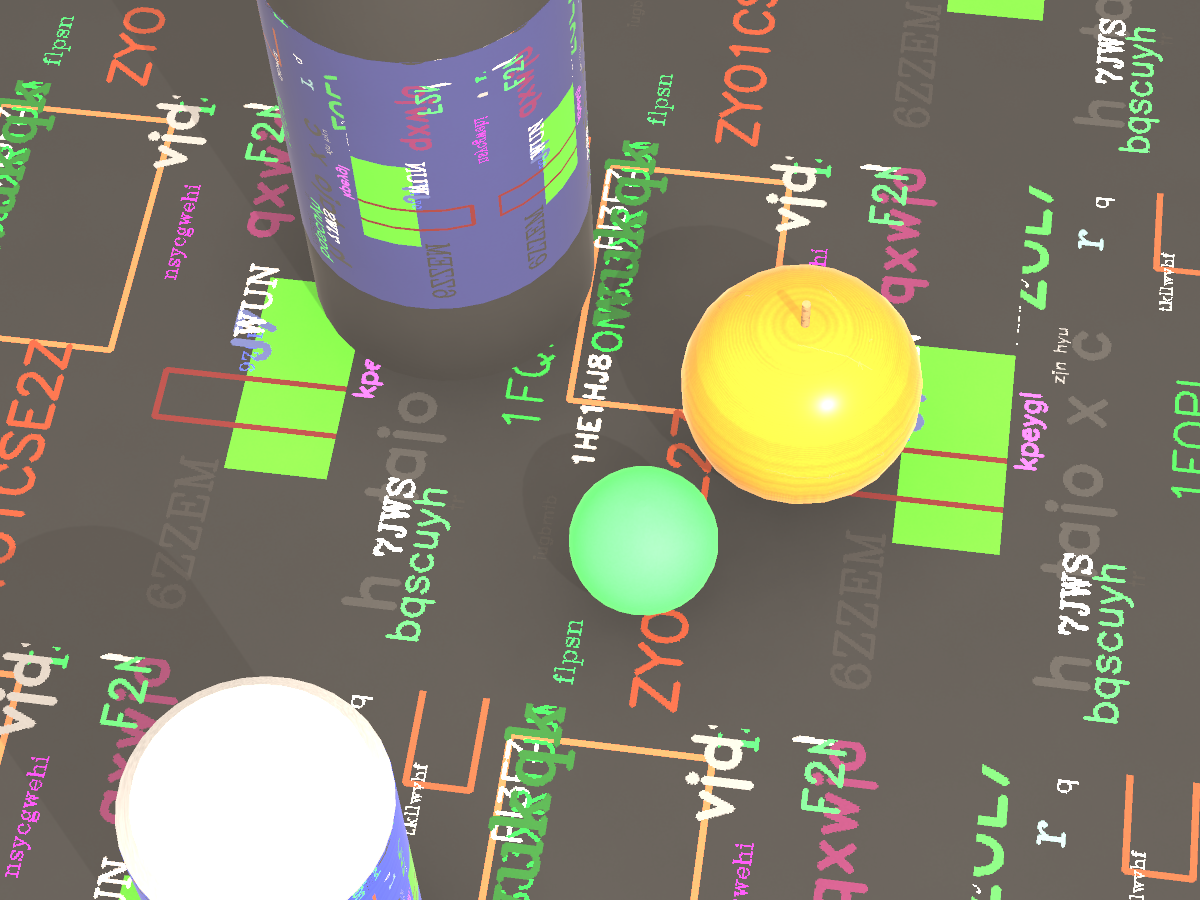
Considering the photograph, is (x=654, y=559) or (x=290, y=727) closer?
(x=290, y=727)

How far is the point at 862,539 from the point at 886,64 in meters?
0.177

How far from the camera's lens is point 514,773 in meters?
0.784

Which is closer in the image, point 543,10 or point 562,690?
point 543,10

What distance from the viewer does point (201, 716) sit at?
0.661m

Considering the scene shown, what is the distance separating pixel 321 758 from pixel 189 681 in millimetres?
156

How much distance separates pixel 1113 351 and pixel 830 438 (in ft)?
0.392

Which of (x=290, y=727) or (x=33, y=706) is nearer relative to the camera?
(x=290, y=727)

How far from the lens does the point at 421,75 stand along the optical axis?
72.1 cm

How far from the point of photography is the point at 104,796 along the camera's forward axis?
783 millimetres

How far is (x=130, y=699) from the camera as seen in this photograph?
0.799 meters

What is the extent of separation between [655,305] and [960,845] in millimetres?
198

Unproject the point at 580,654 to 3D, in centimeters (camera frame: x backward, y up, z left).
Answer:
(-80.2, -5.9, 0.6)

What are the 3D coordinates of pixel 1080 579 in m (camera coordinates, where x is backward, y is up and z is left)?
(-0.810, -0.038, -0.140)

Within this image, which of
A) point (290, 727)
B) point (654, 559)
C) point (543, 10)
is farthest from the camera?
point (654, 559)

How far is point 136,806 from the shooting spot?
0.649 metres

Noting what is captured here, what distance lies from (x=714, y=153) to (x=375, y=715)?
221 millimetres

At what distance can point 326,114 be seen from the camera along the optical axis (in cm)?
74.7

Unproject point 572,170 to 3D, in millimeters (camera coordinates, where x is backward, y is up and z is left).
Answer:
(-799, 80, 8)

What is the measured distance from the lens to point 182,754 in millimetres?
656

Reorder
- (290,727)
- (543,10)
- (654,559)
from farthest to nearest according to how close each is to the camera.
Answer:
1. (654,559)
2. (543,10)
3. (290,727)

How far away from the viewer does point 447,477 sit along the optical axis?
83.3cm

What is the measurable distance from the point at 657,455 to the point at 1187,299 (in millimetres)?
172
